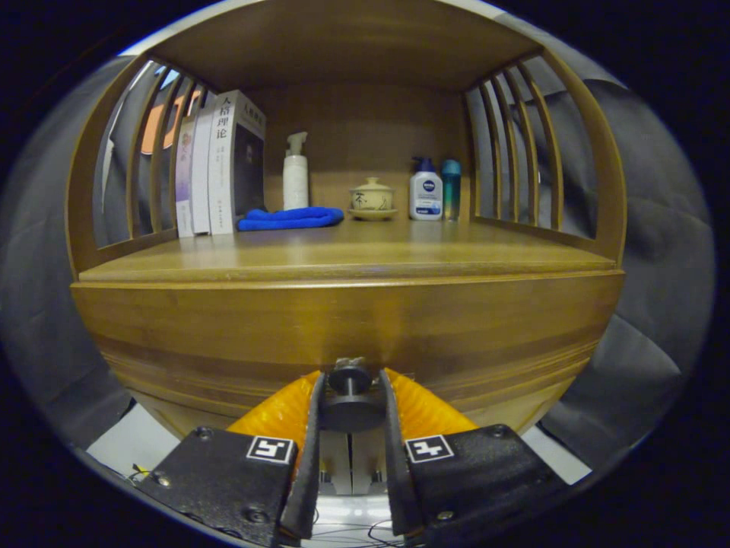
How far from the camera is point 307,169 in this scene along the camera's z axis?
0.419 meters

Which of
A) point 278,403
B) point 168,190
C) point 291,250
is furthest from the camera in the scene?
point 168,190

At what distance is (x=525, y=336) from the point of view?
0.438 feet

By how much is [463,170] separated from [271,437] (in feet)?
1.778

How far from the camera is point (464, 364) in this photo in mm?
138

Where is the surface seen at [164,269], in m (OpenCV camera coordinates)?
(-0.127, -0.004, 0.116)

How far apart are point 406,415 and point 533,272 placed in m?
0.118

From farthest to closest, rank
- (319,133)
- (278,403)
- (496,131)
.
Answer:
(319,133) > (496,131) > (278,403)

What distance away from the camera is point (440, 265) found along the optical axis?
0.404ft

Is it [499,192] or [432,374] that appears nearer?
[432,374]

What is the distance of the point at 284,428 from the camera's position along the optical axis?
7.5cm

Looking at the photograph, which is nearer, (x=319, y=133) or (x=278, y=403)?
(x=278, y=403)

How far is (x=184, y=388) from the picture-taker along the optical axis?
0.134m

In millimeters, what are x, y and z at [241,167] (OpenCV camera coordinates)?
(-187, -189, 306)

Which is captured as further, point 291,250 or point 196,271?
point 291,250

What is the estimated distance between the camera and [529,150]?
243mm

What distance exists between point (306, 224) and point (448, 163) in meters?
0.312

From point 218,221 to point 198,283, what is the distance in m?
0.225

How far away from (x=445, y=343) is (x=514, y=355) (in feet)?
0.201

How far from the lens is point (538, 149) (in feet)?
0.755

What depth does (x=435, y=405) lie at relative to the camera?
0.093 meters

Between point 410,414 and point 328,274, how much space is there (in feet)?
0.282

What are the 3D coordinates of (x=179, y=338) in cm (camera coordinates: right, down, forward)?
(-12.1, 4.8, 12.0)
